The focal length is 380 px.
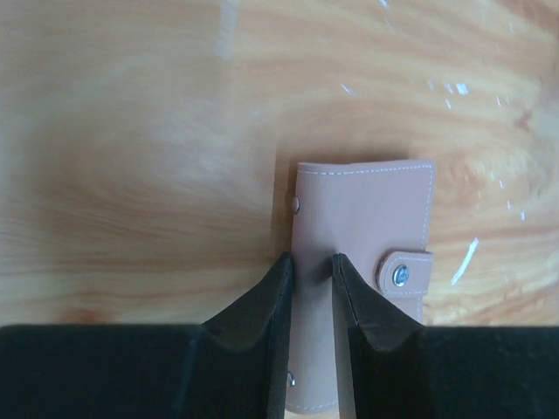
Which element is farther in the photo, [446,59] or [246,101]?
[446,59]

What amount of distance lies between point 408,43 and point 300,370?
149 mm

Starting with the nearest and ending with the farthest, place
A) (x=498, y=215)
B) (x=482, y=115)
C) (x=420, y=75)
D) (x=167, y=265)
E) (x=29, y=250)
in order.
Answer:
1. (x=29, y=250)
2. (x=167, y=265)
3. (x=420, y=75)
4. (x=482, y=115)
5. (x=498, y=215)

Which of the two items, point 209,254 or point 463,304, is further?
point 463,304

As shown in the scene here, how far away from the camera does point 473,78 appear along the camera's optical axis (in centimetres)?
19.4

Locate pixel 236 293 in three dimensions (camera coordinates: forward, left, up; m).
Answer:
(0.147, 0.016, -0.032)

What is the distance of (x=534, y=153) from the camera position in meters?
0.25

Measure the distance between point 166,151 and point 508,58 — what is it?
20.1cm

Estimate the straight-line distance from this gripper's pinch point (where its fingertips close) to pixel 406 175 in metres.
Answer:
0.05

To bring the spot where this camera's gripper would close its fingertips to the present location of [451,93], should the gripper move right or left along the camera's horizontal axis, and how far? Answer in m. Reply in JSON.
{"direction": "right", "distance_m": 0.074}

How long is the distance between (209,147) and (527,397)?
0.379 ft

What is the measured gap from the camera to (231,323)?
0.08 m

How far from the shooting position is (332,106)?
0.494 feet

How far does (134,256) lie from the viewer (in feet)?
0.41

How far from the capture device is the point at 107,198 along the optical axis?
0.12 meters

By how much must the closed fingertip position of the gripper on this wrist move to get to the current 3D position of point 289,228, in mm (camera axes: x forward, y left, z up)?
(5, 10, 12)

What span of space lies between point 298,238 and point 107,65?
0.08 metres

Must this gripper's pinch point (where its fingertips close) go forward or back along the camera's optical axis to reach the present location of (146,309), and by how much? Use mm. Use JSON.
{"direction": "back", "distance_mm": 18}

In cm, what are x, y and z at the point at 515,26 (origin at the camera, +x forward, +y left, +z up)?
(20.4, -13.6, 10.6)

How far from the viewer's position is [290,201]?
15.0cm

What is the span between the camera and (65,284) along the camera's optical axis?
11.6 cm

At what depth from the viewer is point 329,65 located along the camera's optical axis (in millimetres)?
146

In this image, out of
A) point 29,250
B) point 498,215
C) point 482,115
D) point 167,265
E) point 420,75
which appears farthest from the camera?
point 498,215

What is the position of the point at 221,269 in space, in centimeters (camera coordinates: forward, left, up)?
(14.1, 2.1, -2.2)

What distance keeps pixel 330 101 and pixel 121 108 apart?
76mm

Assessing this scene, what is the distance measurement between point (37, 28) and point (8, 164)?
0.115ft

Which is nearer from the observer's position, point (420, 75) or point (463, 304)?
point (420, 75)
